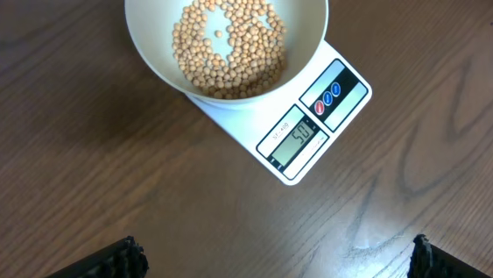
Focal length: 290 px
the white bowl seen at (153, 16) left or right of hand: Left.
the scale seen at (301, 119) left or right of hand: Right.
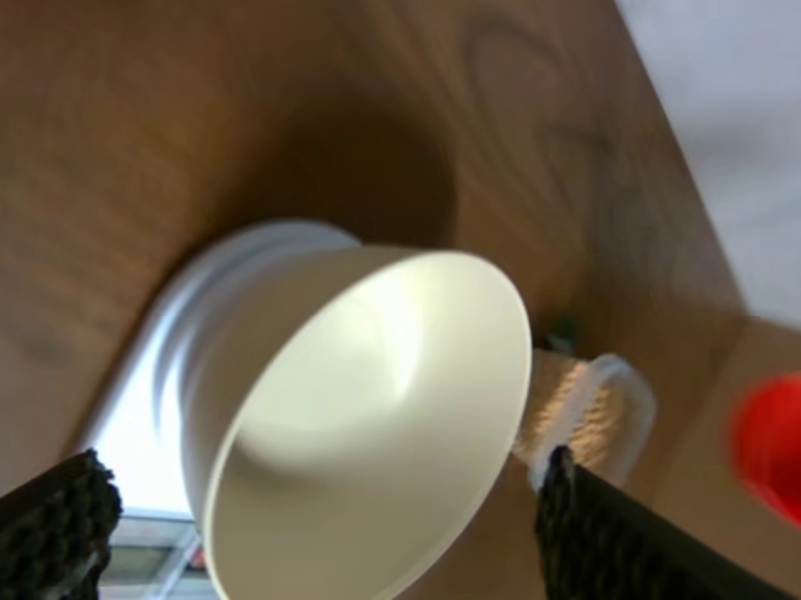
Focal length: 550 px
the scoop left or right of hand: Right.
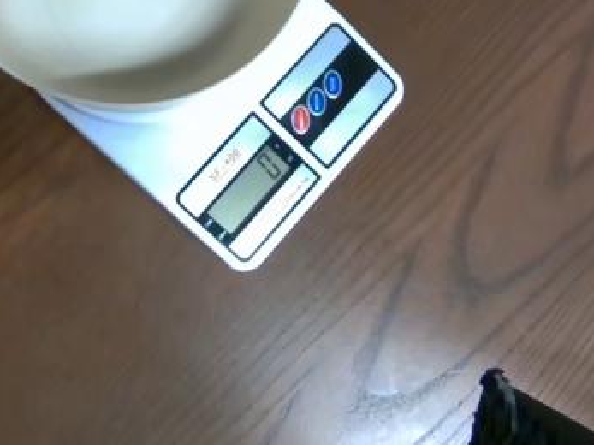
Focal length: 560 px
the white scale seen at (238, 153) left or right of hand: Right.
